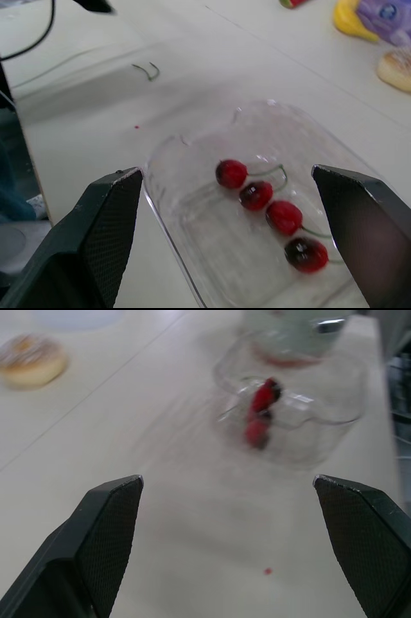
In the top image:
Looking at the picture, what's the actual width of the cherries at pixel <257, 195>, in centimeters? Around 3 centimeters.
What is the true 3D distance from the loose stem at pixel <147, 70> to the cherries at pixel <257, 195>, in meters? Around 0.27 meters.
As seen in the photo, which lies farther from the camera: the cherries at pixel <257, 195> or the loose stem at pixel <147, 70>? The loose stem.
